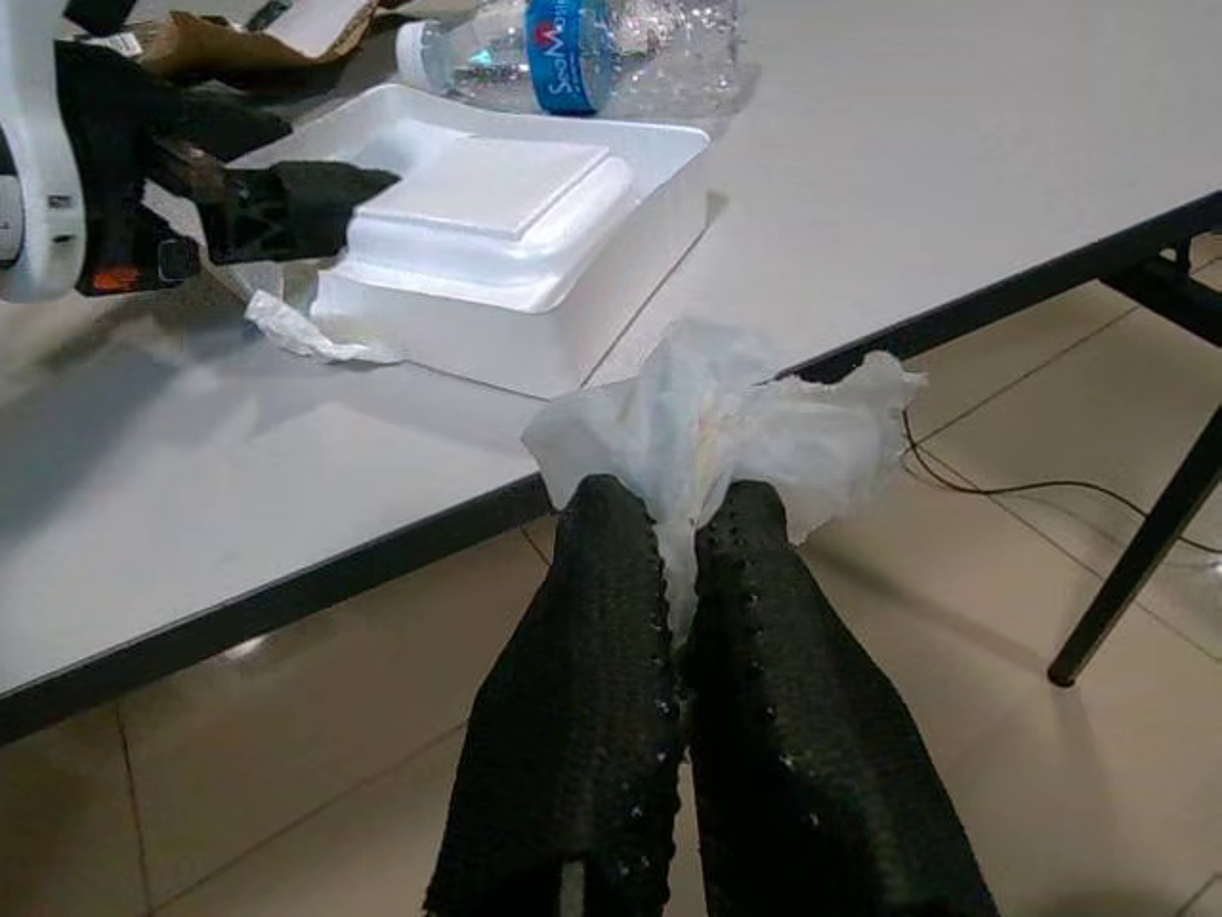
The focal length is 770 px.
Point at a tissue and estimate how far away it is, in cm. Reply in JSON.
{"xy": [736, 430], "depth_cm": 9.0}
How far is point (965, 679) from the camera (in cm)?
86.1
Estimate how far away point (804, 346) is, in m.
0.224
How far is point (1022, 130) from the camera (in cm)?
29.4
